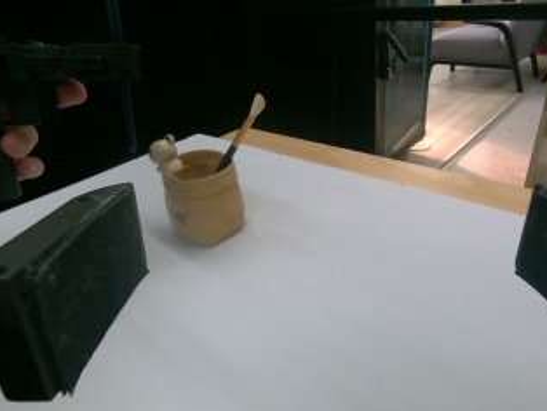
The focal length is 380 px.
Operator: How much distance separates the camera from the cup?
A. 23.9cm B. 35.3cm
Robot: B. 35.3cm
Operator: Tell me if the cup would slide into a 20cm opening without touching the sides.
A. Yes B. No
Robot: A. Yes
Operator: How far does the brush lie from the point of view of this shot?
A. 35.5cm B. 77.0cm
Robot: A. 35.5cm
